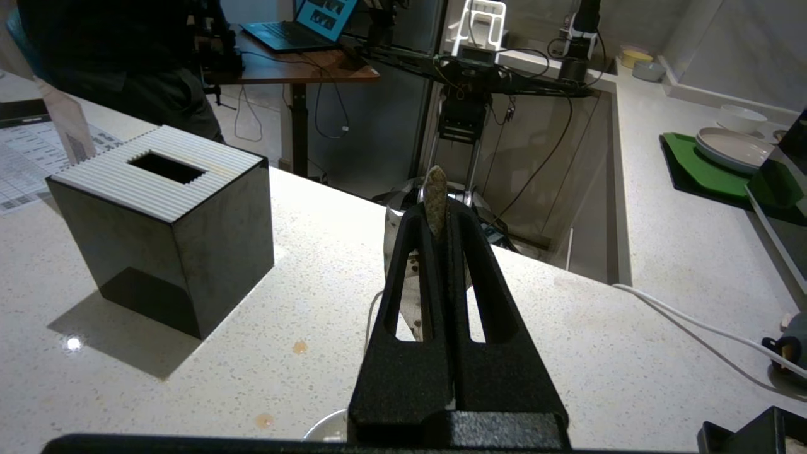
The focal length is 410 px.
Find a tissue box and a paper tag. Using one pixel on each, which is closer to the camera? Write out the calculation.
Tissue box: at (164, 200), depth ≈ 34.9 cm
Paper tag: at (63, 106), depth ≈ 48.1 cm
Depths: 34.9 < 48.1
Closer: tissue box
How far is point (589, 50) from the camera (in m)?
1.19
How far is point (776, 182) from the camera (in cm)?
69.7
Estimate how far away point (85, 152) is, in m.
0.51
